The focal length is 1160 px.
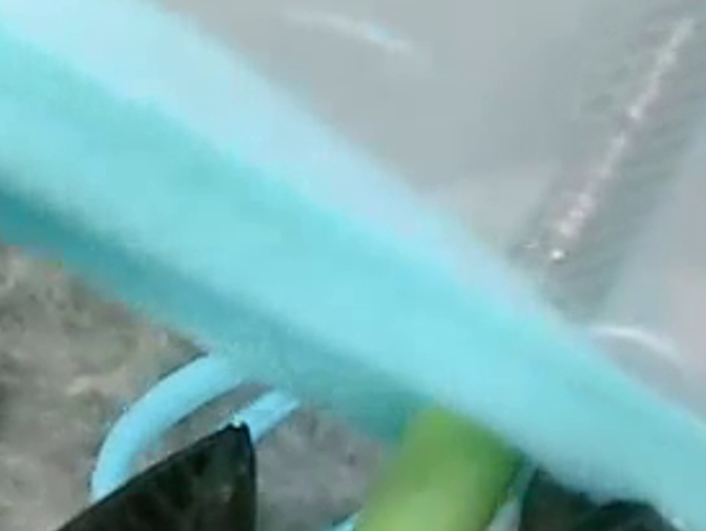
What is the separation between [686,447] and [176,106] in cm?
6.2

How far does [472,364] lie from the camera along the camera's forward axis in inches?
4.17

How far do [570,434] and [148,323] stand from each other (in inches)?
3.21

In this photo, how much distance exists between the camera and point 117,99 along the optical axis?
0.298 feet

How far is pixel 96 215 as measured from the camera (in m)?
0.093

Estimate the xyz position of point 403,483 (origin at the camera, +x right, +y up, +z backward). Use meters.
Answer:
(0.005, -0.023, -0.121)

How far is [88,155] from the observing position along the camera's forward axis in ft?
0.299

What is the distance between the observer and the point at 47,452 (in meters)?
0.178

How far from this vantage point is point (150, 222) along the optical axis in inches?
3.71

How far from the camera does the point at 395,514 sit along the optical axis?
11.9 cm

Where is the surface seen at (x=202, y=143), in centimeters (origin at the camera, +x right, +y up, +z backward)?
(-1.2, 1.0, -9.4)

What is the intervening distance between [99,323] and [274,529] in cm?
4.2

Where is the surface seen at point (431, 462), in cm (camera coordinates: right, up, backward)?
(0.8, -2.1, -12.0)

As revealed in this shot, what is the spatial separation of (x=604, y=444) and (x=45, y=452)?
97 millimetres

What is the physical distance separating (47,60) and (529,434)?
0.056m

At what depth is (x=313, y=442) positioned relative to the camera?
179 mm

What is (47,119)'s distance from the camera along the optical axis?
3.52 inches
